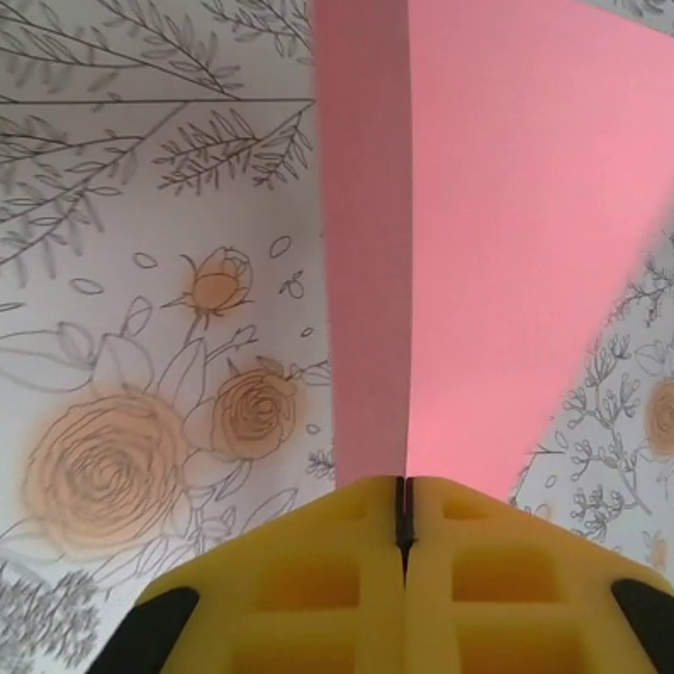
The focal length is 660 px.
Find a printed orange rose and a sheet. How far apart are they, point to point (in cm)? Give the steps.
Printed orange rose: pixel (104, 486), depth ≈ 16.7 cm
Sheet: pixel (85, 347), depth ≈ 16.4 cm
Difference in the image plane ≈ 3.6 cm
Depth difference = 16.7 - 16.4 = 0.3 cm
Straight-line distance = √(difference in the image plane² + depth difference²) = √(3.6² + 0.3²) = 3.6 cm
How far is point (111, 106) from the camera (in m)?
0.168
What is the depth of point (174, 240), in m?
0.178
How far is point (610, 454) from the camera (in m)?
0.296
